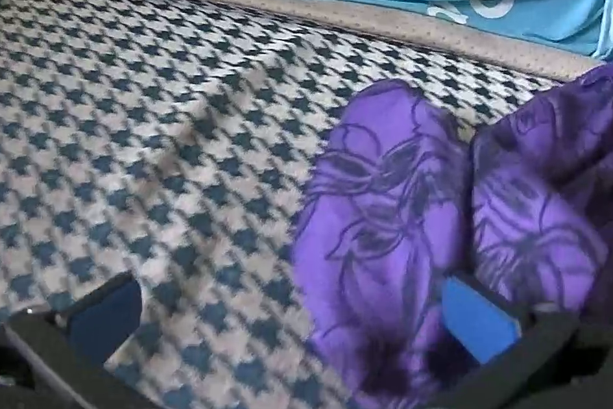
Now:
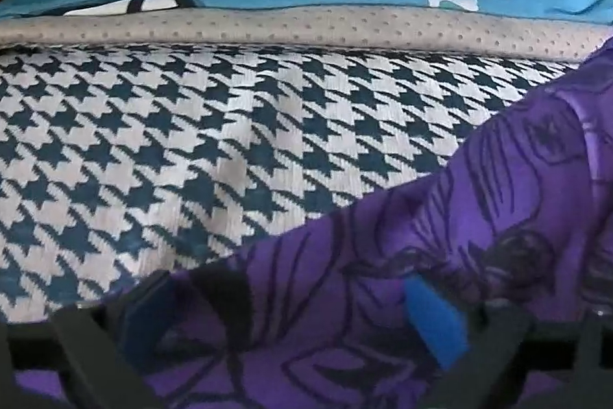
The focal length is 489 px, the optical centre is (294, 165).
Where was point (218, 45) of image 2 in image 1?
[274, 14]
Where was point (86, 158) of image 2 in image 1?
[172, 55]
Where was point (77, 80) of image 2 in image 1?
[179, 16]
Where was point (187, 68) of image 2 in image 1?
[250, 23]
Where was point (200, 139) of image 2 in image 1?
[243, 59]
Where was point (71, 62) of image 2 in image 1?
[177, 6]
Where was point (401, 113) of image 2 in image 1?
[377, 73]
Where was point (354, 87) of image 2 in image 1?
[353, 54]
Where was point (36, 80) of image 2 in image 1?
[152, 11]
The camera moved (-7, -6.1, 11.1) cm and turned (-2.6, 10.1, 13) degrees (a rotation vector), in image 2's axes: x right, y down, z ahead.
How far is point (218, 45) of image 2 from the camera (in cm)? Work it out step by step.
In image 1: (274, 14)
Lens distortion: small
With the camera's turn undone = (274, 14) rotated by (2.6, -10.1, -13) degrees = (148, 3)
Parallax in x = 148 − 218 = -70 px
Pixels from centre = 148 − 294 = -146 px
Depth = (focal length × move right − pixels from centre × move ahead) / parallax = (489 × (-7) − (-146) × 11.1) / (-70) = (-3423 − (-1620.6)) / (-70) = -1802.4 / (-70) = 25.7 cm
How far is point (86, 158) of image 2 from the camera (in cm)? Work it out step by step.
In image 1: (172, 55)
Lens distortion: too large to triangulate
Estimated depth ≈ 19.7 cm
